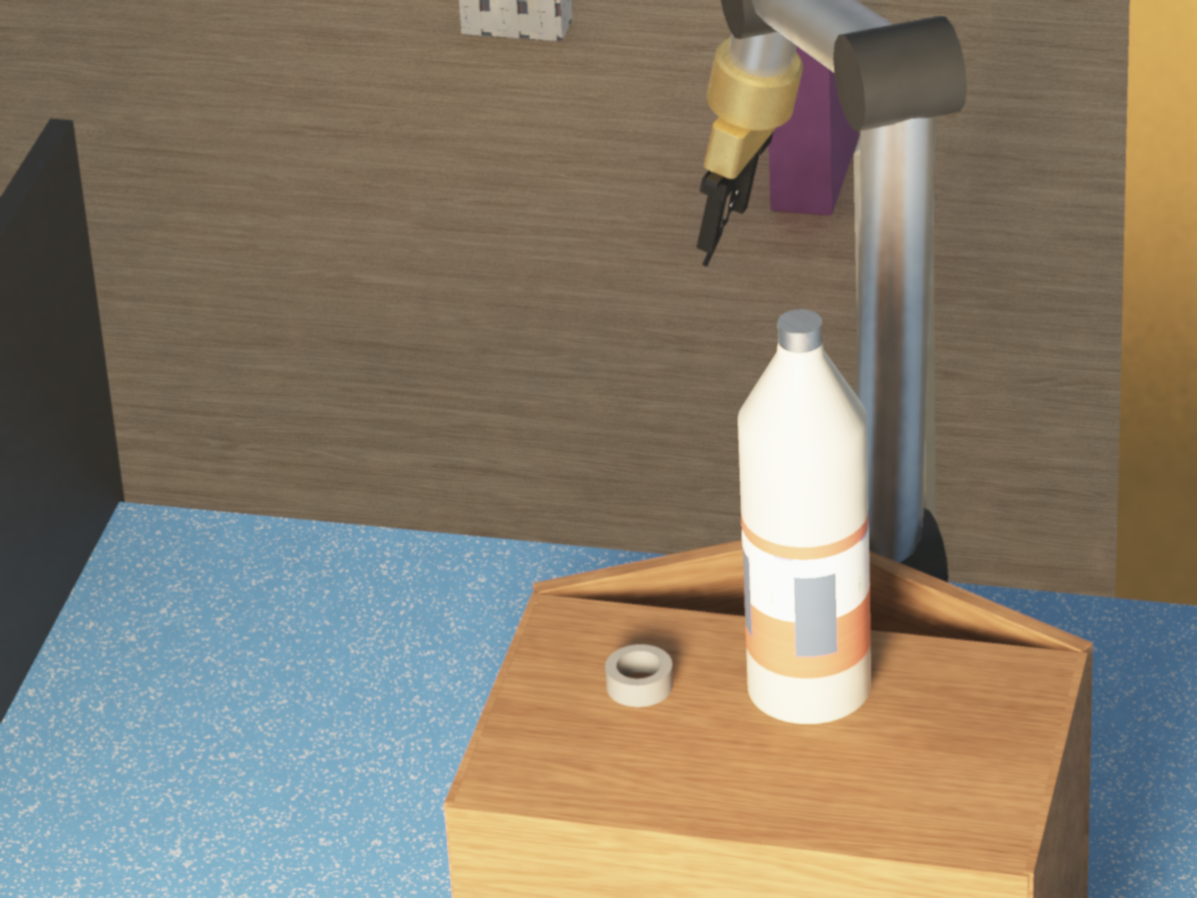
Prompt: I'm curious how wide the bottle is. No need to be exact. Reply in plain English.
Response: A grasp on the bottle requires a jaw opening of about 0.1 metres.

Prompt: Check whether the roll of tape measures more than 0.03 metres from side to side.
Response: yes

